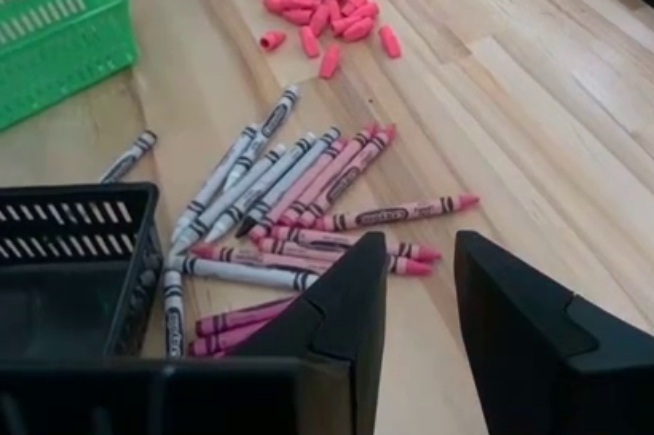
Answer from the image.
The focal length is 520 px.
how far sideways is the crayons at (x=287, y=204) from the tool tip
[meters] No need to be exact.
left by 0.06

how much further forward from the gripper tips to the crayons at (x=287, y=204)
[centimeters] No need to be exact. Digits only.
17

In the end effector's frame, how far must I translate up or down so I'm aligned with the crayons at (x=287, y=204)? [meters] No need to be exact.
down by 0.07

